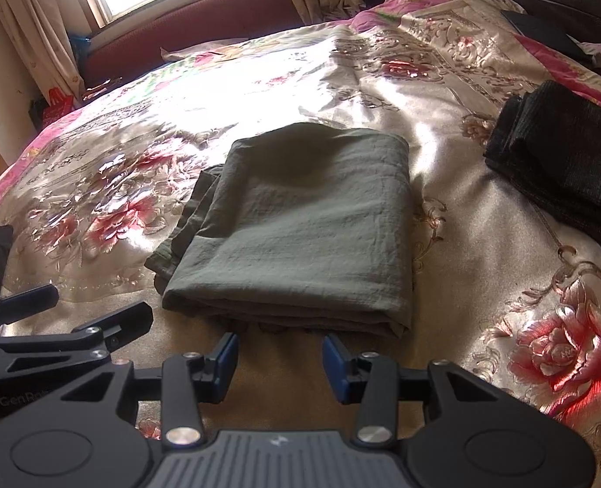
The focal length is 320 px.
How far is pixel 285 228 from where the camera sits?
24.9cm

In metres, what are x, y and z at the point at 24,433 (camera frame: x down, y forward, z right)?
(0.036, 0.037, -0.053)

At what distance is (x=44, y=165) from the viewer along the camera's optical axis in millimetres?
648

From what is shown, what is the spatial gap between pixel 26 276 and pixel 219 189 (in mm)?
320

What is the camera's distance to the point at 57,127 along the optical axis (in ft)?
3.537

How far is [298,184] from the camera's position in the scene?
29.4 cm

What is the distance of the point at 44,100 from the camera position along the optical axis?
1841 mm

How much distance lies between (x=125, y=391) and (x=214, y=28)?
7.712 ft

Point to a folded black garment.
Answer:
(565, 167)

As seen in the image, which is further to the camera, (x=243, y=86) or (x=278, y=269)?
(x=243, y=86)

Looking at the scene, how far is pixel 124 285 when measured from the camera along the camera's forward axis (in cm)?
28.8

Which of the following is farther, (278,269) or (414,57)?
(414,57)

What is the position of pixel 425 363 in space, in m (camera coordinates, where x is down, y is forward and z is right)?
(0.072, 0.180, 0.078)

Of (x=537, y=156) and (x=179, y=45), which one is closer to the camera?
(x=537, y=156)

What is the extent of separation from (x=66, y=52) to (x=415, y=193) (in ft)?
8.790

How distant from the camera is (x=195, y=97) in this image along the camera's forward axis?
0.665m

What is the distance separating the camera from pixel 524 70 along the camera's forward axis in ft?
1.370

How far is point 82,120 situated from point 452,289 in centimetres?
130.9
